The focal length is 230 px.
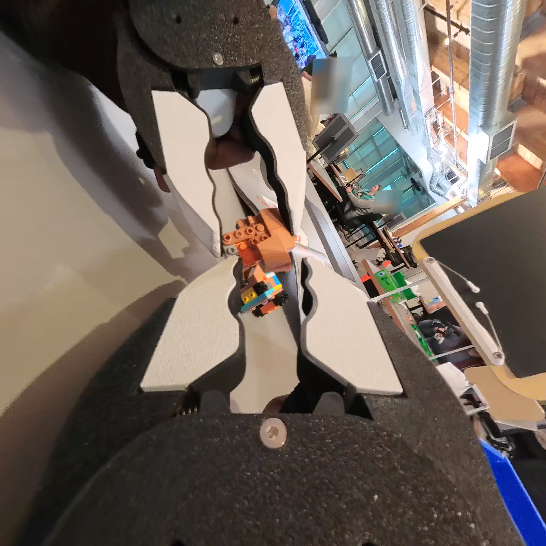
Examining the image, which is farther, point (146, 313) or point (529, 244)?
point (529, 244)

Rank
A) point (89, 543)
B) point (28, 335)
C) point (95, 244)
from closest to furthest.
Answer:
point (89, 543), point (28, 335), point (95, 244)

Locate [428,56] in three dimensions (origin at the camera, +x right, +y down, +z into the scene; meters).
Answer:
(2.845, -3.977, 4.202)

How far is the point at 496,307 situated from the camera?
407 mm

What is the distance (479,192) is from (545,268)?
19.417ft

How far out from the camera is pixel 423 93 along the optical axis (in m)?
4.830

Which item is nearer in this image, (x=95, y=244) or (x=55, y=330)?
(x=55, y=330)

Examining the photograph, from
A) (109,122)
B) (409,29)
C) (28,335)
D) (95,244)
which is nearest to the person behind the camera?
(28,335)

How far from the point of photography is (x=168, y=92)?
0.393 feet

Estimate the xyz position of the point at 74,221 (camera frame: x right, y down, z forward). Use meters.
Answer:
(-0.118, -0.030, 0.136)

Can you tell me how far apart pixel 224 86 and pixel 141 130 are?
59 mm

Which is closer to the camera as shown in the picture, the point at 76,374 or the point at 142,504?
the point at 142,504

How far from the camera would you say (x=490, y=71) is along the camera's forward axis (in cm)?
253.8

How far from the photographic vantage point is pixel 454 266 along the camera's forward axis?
1.489 ft

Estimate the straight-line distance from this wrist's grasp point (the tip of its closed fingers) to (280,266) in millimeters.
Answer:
8

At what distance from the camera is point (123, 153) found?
0.195 m

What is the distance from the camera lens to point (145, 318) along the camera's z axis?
0.457 ft

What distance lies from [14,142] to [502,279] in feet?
2.099

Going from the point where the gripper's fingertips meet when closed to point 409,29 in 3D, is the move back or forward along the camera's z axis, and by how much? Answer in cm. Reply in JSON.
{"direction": "forward", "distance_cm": 376.5}

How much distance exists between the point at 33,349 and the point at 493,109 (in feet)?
14.974

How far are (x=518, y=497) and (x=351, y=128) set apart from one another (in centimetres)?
210.2

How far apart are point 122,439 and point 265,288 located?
14.3 cm

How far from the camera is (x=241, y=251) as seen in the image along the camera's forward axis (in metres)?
0.152

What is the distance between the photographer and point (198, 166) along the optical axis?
0.129m

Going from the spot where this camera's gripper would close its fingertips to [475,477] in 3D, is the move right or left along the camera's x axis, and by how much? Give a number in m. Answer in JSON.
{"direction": "right", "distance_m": 0.042}

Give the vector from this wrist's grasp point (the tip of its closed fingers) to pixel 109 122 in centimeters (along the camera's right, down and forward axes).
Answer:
(-14.3, -12.3, 5.6)

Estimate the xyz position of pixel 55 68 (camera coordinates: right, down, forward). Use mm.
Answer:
(-176, -165, 185)
